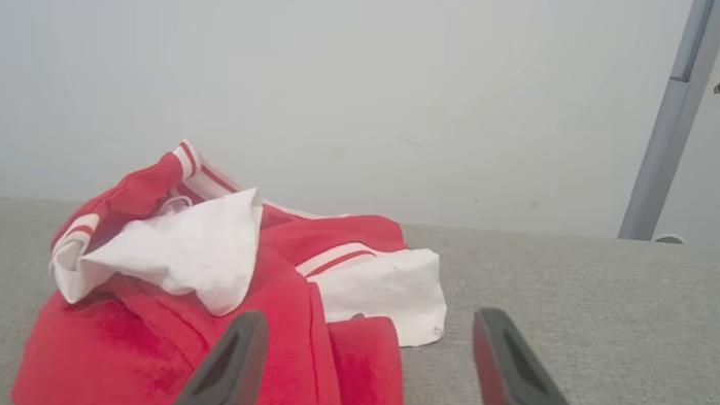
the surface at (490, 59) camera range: 53.4 cm
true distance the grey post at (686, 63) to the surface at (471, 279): 37.8 cm
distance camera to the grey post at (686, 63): 53.1 cm
